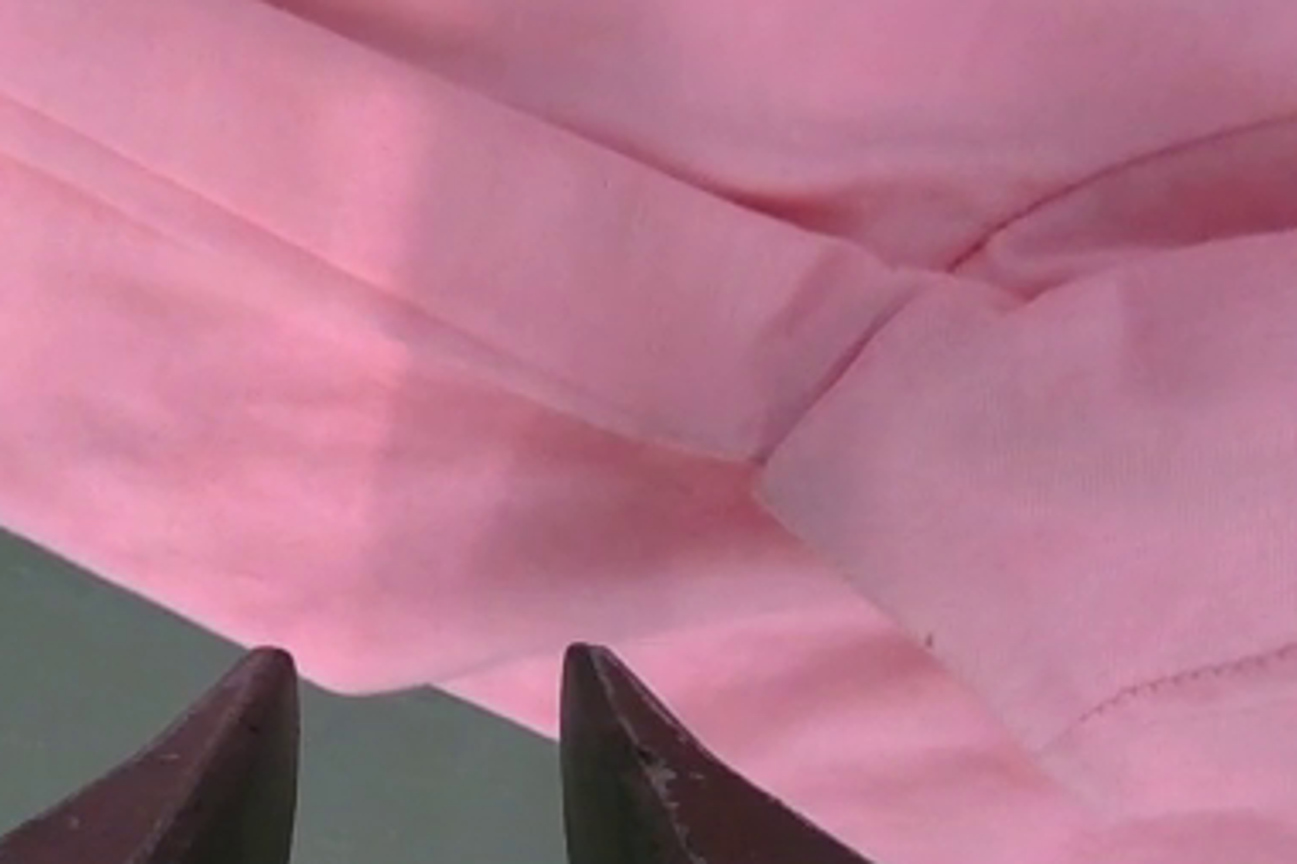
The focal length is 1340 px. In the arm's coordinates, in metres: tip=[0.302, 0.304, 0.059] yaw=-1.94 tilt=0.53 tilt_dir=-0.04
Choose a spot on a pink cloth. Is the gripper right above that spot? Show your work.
Pink cloth: at (844, 189)
Spot straight below the gripper: (485, 528)
Gap right in the picture ≈ 0.042 m
Gap up in the picture ≈ 0.049 m
Picture right, in the arm's axes = (cos(yaw), sin(yaw)) = (cos(-1.94), sin(-1.94)) = (-0.361, -0.933)
Picture up, in the arm's axes = (-sin(yaw), cos(yaw)) = (0.933, -0.361)
Move = gap right · picture right + gap up · picture up = 0.042 · (-0.361, -0.933) + 0.049 · (0.933, -0.361) = (0.031, -0.057) m
Goal = tip + move = (0.302, 0.304) + (0.031, -0.057) = (0.333, 0.247) m
Distance to move = √(0.031² + (-0.057)²) = 0.065 m
Lined up (within 0.02 m)? 0.065 ≥ 0.02, so no
